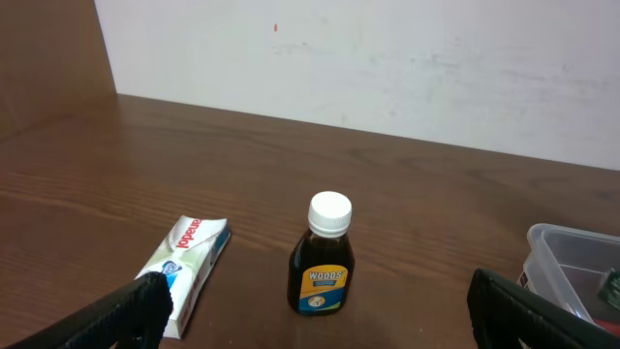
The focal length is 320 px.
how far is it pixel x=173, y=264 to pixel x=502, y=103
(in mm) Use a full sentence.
In the real scene, pixel x=173, y=264 and pixel x=502, y=103 are separated by 554 mm, point to point.
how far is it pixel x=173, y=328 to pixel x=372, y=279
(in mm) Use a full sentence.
In the real scene, pixel x=173, y=328 and pixel x=372, y=279 are separated by 179 mm, point to point.
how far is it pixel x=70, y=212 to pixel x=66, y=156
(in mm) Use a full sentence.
In the real scene, pixel x=70, y=212 and pixel x=66, y=156 are separated by 144 mm, point to point.
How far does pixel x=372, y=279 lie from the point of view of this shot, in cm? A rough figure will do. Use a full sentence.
The camera sees pixel x=372, y=279 at a depth of 31 cm.
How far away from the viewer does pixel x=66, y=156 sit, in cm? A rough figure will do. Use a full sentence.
The distance between the lens and pixel x=66, y=156 is 45 cm.
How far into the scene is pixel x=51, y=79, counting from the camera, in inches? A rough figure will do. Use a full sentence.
The distance from the camera to pixel x=51, y=79 is 21 in.
